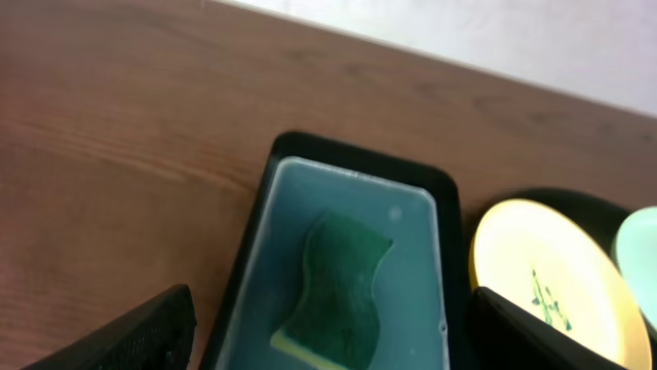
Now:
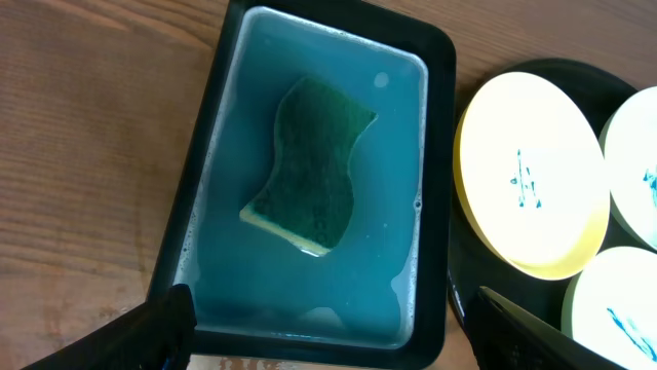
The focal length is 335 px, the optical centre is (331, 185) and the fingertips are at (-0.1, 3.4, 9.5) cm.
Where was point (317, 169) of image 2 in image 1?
[344, 293]
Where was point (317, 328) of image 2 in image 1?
out of view
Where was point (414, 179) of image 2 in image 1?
[435, 302]
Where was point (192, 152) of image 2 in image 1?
[231, 280]
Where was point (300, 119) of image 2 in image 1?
[326, 248]
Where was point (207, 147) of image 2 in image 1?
[243, 275]
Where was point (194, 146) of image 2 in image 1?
[234, 273]
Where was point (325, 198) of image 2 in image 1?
[353, 321]
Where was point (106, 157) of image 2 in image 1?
[152, 286]
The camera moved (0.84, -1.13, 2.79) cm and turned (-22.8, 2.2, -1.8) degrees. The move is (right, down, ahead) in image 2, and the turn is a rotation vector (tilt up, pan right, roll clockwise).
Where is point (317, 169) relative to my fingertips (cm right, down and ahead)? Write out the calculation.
Same point in image 1: (344, 293)
Lens distortion: small
With the camera's turn undone = (344, 293) rotated by (22.8, -2.2, 1.8) degrees = (329, 156)
Shift in y = 156 − 169 = -13 px
Pixels from centre = 156 − 185 = -29 px
Depth = (focal length × move down − pixels from centre × move ahead) / shift = (335 × (-1.13) − (-29) × 2.79) / (-13) = (-378.55 − (-80.91)) / (-13) = -297.64 / (-13) = 22.9 cm
Right of the camera = (x − centre x) × depth / focal length = (317 − 331) × 22.9 / 335 = -1.0 cm
Down from the camera = (y − centre y) × depth / focal length = (169 − 185) × 22.9 / 335 = -1.1 cm
From the fingertips = (right, down, depth) − fingertips = (-1.0, -1.1, 22.9) − (-0.1, 3.4, 9.5) = (-0.9, -4.5, 13.4) cm
Is that point where the fingertips would close? no
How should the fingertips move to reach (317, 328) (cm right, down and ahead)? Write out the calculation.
Same point in image 1: out of view, so can't triangulate
Depth ≈ 23.4 cm
Right of the camera = (x − centre x) × depth / focal length = (317 − 331) × 23.4 / 335 = -1.0 cm
Down from the camera = (y − centre y) × depth / focal length = (328 − 185) × 23.4 / 335 = 10.0 cm
From the fingertips = (right, down, depth) − fingertips = (-1.0, 10.0, 23.4) − (-0.1, 3.4, 9.5) = (-0.9, 6.6, 13.9) cm
Is that point where the fingertips would close? no
